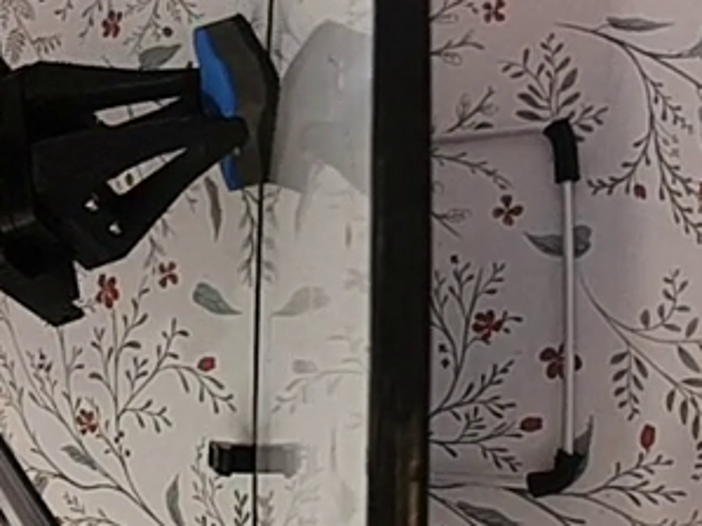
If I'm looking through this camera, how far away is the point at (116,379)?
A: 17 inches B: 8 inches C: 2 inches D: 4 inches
A
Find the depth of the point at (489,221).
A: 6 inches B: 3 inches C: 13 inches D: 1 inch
C
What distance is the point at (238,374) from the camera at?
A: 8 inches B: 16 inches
B
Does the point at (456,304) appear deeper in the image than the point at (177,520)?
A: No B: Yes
A
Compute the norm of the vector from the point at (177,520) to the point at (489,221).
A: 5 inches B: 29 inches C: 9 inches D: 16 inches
C
